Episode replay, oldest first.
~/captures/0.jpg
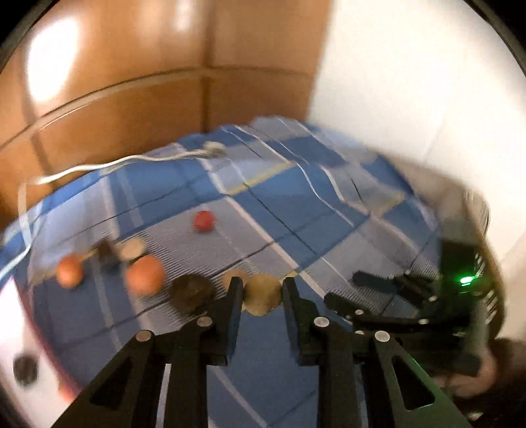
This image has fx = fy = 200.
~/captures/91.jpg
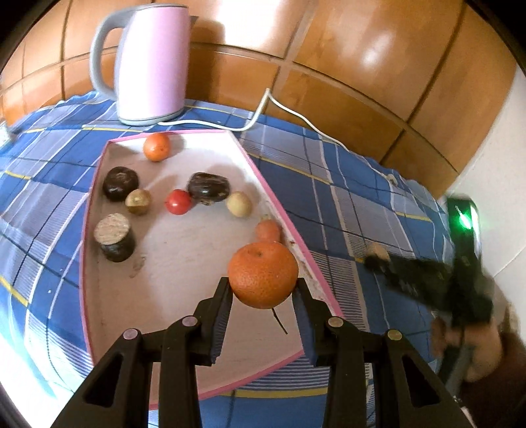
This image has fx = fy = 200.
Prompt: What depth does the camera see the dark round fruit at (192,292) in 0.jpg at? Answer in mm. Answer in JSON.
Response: {"estimate_mm": 174}

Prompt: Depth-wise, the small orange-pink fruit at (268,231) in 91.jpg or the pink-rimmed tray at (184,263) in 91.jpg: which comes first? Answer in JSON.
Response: {"estimate": "pink-rimmed tray"}

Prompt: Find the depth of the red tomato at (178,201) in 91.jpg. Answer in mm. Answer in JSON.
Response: {"estimate_mm": 181}

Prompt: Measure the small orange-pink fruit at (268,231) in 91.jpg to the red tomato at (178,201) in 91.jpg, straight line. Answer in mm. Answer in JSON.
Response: {"estimate_mm": 92}

